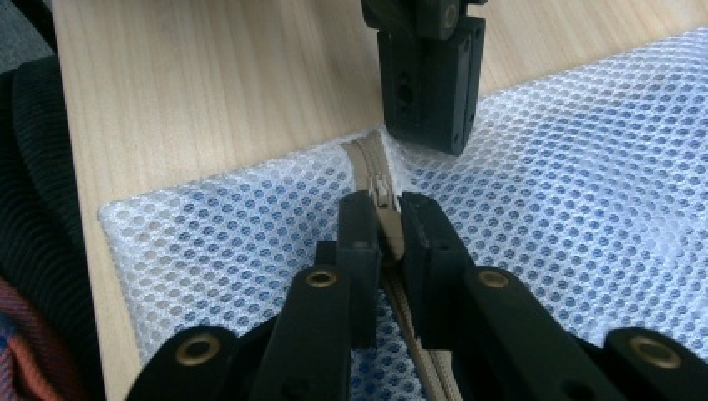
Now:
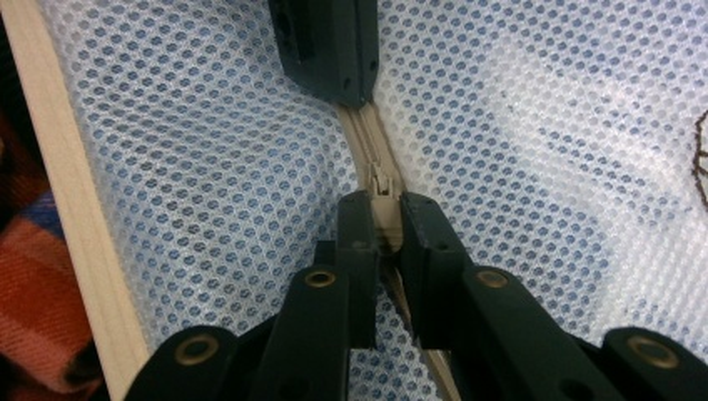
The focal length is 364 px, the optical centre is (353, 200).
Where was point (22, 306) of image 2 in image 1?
out of view
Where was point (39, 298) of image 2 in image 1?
out of view
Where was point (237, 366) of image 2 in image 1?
on the gripper
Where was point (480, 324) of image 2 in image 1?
on the gripper
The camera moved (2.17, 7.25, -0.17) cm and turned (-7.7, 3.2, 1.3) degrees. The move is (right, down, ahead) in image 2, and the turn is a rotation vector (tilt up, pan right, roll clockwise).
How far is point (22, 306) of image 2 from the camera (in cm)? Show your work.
In image 1: out of view, so can't triangulate
Depth ≈ 10.1 cm
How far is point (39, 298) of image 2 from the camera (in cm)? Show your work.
In image 1: out of view, so can't triangulate
Depth ≈ 10.2 cm
